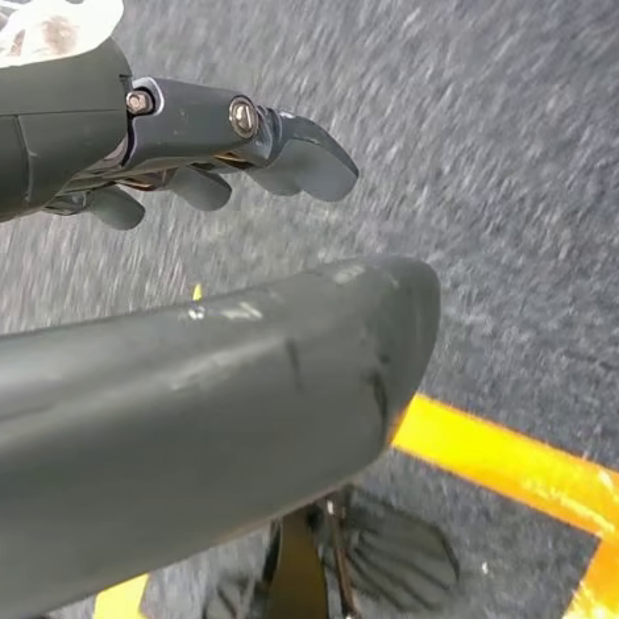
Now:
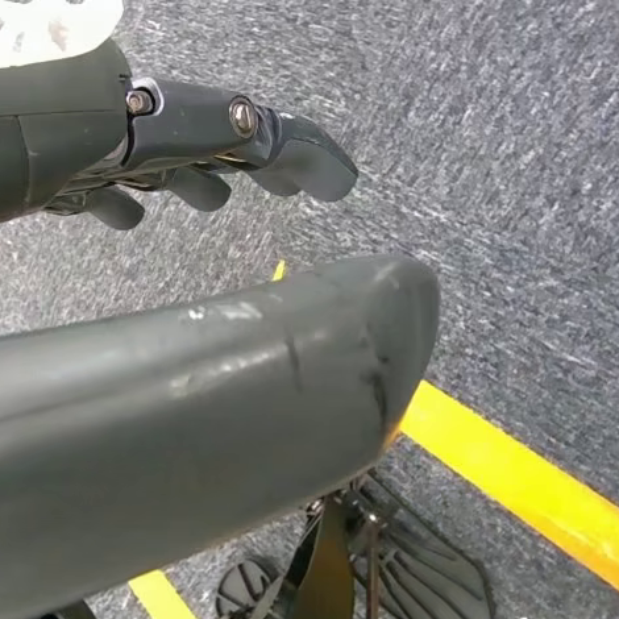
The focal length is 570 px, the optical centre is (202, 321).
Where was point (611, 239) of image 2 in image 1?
[479, 208]
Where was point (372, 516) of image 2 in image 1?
[330, 507]
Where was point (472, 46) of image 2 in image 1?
[326, 63]
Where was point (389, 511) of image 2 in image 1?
[344, 497]
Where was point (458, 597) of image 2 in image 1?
[424, 562]
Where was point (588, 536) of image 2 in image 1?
[520, 476]
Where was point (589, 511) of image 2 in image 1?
[516, 453]
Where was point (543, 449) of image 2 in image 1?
[465, 407]
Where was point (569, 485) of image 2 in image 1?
[495, 433]
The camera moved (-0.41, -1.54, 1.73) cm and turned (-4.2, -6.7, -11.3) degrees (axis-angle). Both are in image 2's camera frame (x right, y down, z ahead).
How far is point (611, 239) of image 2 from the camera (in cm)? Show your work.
In image 1: (479, 208)
Lens distortion: too large to triangulate
Depth by eye ≈ 46.8 cm
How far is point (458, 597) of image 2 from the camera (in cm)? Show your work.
In image 1: (424, 562)
Lens distortion: small
Without the rotation = (424, 562) rotated by (4.2, 6.7, 11.3) degrees = (446, 570)
Disparity in y = 570 − 597 = -27 px
Pixels from centre = 570 − 321 = 249 px
Depth = (focal length × move down − pixels from centre × move ahead) ÷ disparity = (570 × (-1.54) − 249 × 1.73) ÷ (-27) = (-877.8 − 430.77) ÷ (-27) = -1308.57 ÷ (-27) = 48.5 cm
